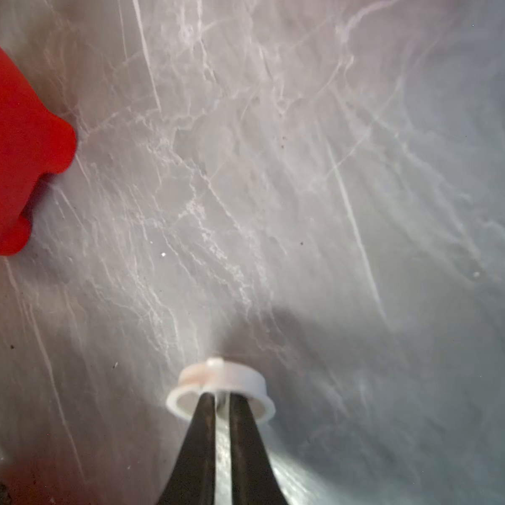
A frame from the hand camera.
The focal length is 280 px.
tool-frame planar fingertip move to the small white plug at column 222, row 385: 0.1 cm left and 0.5 cm up
